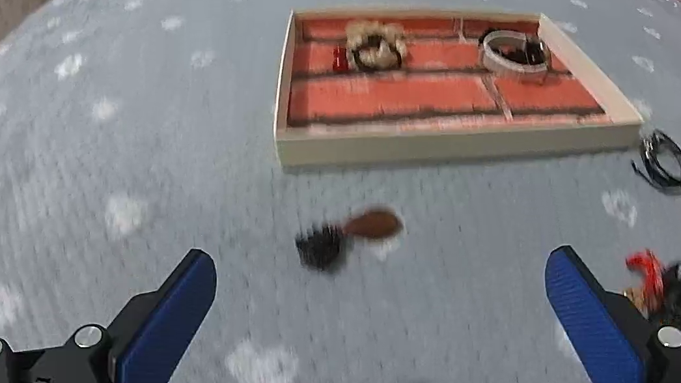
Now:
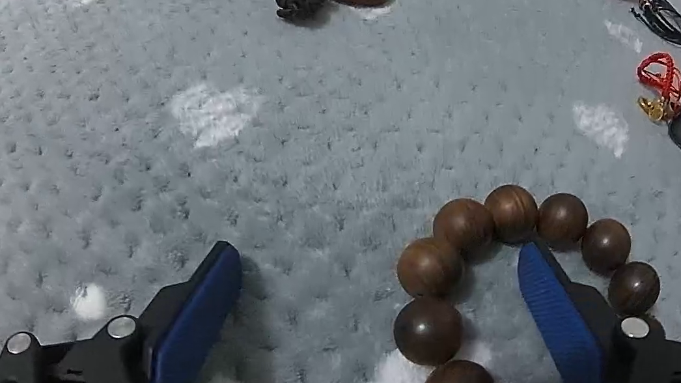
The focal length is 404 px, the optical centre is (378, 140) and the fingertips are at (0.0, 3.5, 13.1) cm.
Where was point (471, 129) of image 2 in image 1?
[466, 371]
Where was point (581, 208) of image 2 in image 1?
out of view
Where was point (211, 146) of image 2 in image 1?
out of view
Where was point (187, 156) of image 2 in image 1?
out of view
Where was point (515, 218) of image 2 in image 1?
out of view
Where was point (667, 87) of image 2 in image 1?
[650, 285]
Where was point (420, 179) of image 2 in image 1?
out of view
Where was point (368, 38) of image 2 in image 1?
[381, 284]
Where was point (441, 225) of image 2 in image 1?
out of view
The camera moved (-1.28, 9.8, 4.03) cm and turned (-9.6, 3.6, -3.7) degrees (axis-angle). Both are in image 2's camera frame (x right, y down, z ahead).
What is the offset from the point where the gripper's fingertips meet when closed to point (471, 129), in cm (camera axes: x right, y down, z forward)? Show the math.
Match in image 1: (466, 371)
Lens distortion: too large to triangulate
Depth by eye ≈ 16.9 cm
Right of the camera = (x - centre x) · depth / focal length = (471 - 378) · 16.9 / 404 = 3.9 cm
Down from the camera = (y - centre y) · depth / focal length = (129 - 140) · 16.9 / 404 = -0.5 cm
Offset = (right, down, depth) - fingertips = (3.9, -0.5, 16.9) - (0.0, 3.5, 13.1) = (3.9, -4.0, 3.8) cm
Between the fingers? no
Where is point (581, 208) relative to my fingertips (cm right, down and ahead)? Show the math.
Match in image 1: out of view, so can't triangulate
Depth by eye ≈ 12.5 cm
Right of the camera ≈ 7.0 cm
Down from the camera ≈ 2.3 cm
Offset = (right, down, depth) - fingertips = (7.0, 2.3, 12.5) - (0.0, 3.5, 13.1) = (7.0, -1.2, -0.6) cm
Between the fingers? no
